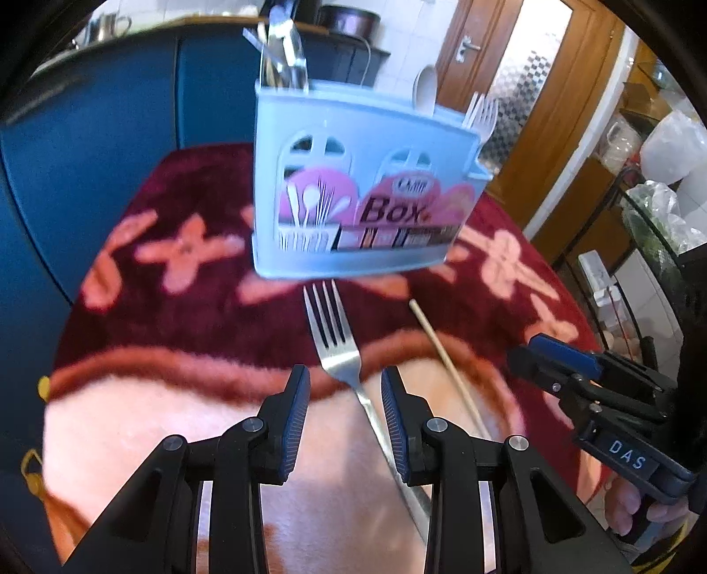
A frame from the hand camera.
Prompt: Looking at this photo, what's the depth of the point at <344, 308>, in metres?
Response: 0.20

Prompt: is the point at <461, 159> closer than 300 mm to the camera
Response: yep

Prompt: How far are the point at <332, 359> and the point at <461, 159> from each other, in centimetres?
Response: 16

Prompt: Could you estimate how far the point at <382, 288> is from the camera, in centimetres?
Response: 22

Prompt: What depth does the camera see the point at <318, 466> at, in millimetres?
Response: 126

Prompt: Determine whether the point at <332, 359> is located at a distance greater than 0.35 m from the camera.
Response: nope

